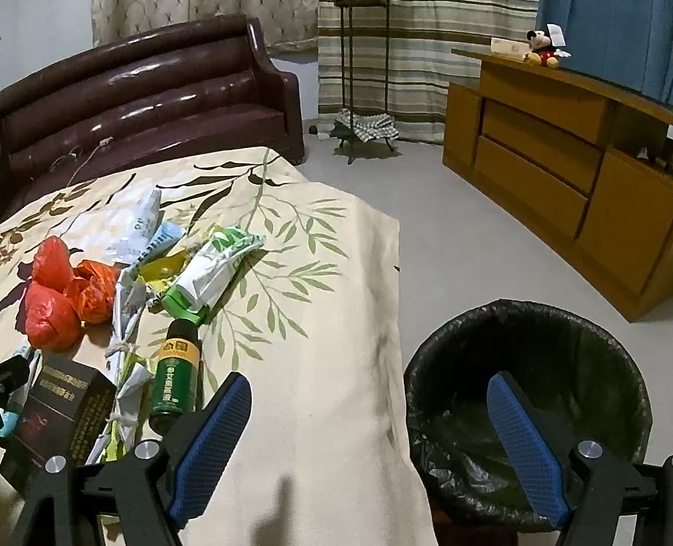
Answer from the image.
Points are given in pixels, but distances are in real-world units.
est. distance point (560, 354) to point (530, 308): 0.07 m.
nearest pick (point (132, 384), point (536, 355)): Point (132, 384).
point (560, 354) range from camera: 0.34 m.
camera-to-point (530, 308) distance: 0.35 m.
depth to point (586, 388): 0.30 m.
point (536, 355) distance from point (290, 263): 0.30 m.
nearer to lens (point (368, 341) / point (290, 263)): Point (368, 341).
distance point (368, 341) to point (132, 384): 0.13 m.
